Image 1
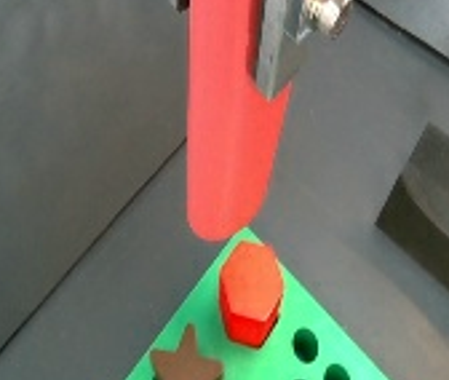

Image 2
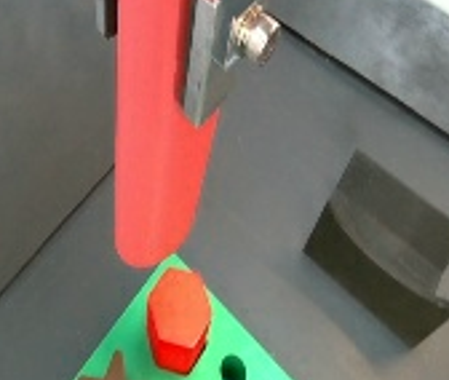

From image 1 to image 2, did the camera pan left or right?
right
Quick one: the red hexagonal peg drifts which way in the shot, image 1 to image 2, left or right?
left
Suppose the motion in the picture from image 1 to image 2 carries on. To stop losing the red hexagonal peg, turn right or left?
left
